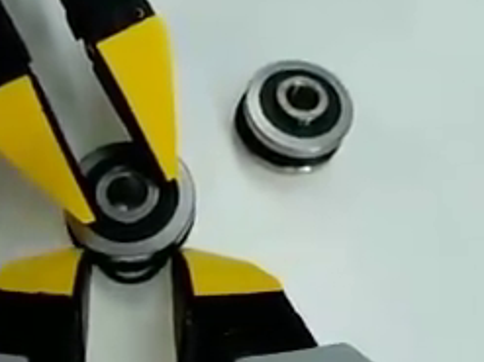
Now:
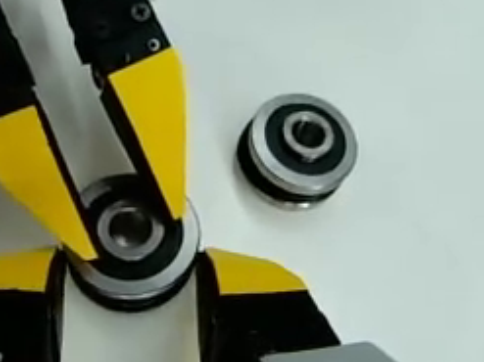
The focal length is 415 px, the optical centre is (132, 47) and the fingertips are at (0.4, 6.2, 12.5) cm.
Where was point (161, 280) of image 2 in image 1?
[159, 241]
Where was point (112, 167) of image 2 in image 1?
[109, 136]
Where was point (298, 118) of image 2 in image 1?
[292, 83]
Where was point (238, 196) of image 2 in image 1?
[236, 162]
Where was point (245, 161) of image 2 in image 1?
[243, 128]
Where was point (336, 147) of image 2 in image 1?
[330, 110]
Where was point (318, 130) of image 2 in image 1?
[312, 93]
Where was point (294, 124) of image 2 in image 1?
[288, 89]
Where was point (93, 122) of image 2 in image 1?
[90, 96]
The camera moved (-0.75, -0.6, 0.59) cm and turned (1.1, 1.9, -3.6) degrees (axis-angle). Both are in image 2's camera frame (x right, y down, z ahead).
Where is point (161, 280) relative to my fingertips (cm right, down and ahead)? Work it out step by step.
Match in image 1: (159, 241)
Lens distortion: too large to triangulate
Depth ≈ 10.5 cm
Right of the camera ≈ 0.8 cm
Down from the camera ≈ 6.6 cm
Offset = (right, down, depth) − fingertips = (0.8, 6.6, 10.5) − (0.4, 6.2, 12.5) = (0.4, 0.4, -2.0) cm
Between the fingers? yes
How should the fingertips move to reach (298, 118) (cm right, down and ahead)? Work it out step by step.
Match in image 1: (292, 83)
Lens distortion: too large to triangulate
Depth ≈ 14.0 cm
Right of the camera ≈ 6.0 cm
Down from the camera ≈ 2.6 cm
Offset = (right, down, depth) − fingertips = (6.0, 2.6, 14.0) − (0.4, 6.2, 12.5) = (5.6, -3.6, 1.5) cm
Between the fingers? no
